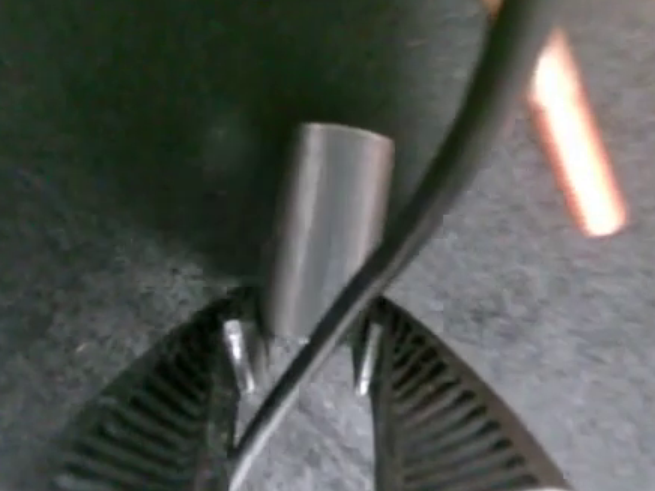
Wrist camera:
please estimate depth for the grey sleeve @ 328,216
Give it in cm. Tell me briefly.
Approximately 11.1 cm.

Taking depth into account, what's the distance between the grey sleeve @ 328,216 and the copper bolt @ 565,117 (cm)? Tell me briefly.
About 4.4 cm, straight-line.

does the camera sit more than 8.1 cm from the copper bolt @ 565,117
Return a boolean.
True

